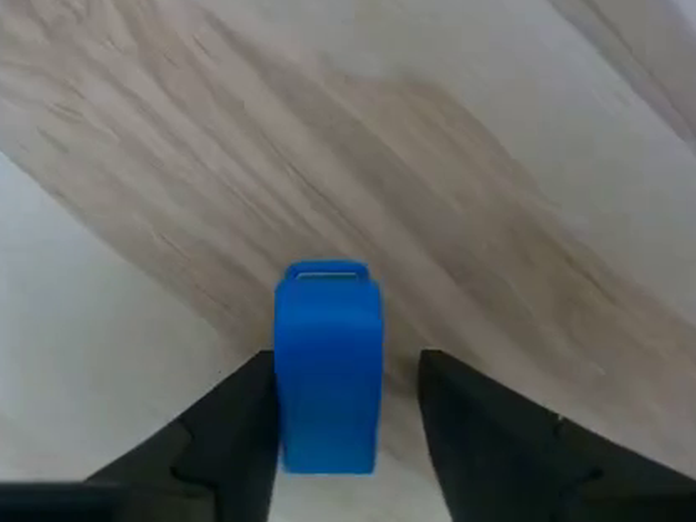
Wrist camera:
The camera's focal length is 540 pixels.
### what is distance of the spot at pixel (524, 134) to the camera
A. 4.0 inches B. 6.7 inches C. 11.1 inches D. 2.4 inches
A

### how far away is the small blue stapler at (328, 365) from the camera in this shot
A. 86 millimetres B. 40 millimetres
A

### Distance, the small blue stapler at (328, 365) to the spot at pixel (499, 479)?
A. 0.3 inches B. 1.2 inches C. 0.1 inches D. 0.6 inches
B

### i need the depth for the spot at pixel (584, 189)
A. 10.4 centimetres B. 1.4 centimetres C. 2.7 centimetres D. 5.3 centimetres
A

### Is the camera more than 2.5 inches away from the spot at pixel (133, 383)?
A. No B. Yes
B

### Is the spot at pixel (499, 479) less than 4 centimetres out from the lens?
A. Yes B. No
B

